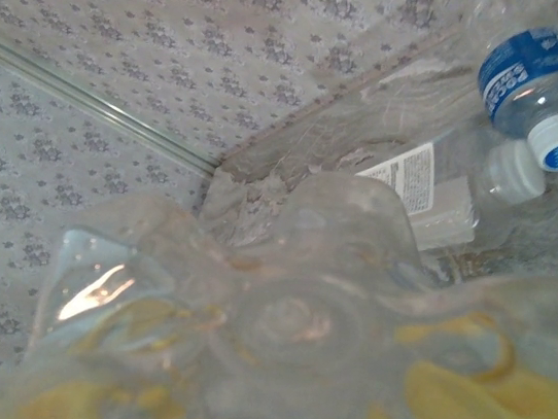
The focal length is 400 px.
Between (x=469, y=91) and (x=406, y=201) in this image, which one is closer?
(x=406, y=201)

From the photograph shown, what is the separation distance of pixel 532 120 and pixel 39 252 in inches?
27.96

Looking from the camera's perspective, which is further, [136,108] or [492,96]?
[136,108]

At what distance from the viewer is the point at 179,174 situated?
847mm

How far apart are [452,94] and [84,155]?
0.631m

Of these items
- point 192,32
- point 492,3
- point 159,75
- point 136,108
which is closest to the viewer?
point 492,3

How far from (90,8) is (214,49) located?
0.604 feet

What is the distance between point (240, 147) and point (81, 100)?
0.306 m

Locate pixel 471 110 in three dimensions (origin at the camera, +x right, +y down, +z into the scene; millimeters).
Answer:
(172, -88, 361)

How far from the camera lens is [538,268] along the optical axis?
0.849 ft

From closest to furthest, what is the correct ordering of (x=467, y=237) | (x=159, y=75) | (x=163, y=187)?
(x=467, y=237)
(x=159, y=75)
(x=163, y=187)

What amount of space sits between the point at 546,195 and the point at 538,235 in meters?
0.030

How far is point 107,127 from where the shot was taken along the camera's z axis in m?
0.770

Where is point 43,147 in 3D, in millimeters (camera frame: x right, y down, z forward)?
(-415, -109, 695)

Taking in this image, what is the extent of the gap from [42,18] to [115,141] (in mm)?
242

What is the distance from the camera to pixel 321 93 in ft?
1.941

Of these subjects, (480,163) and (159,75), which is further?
(159,75)

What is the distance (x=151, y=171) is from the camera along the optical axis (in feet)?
2.656

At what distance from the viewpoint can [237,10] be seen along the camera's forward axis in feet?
1.626

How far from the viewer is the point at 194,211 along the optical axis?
85.1 centimetres

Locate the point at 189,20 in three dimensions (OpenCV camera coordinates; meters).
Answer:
(-0.118, -0.252, 0.529)

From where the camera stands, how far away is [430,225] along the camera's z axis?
0.279 metres

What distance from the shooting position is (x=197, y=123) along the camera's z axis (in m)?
0.754
